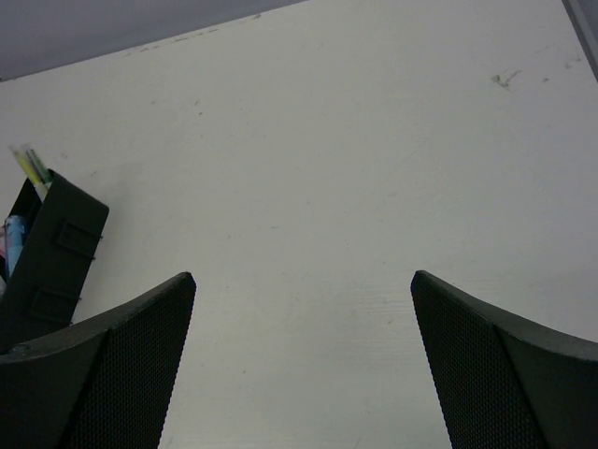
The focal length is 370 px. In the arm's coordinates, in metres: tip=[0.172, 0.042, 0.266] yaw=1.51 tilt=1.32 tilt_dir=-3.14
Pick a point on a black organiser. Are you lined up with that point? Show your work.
Black organiser: pixel (65, 224)
Going straight down, the gripper lands at: (375, 351)
Gap right in the image: about -0.374 m
Gap up in the image: about 0.161 m
Image right, in the arm's axes = (cos(yaw), sin(yaw)) = (cos(1.51), sin(1.51)) = (0.061, 0.998)
Image up, in the arm's axes = (-sin(yaw), cos(yaw)) = (-0.998, 0.061)
Move = gap right * image right + gap up * image up = -0.374 * (0.061, 0.998) + 0.161 * (-0.998, 0.061) = (-0.183, -0.363) m
Target = tip + move = (0.172, 0.042) + (-0.183, -0.363) = (-0.011, -0.321) m
Distance to move = sqrt((-0.183)^2 + (-0.363)^2) = 0.407 m
Lined up (within 0.02 m)? 0.407 >= 0.02, so no
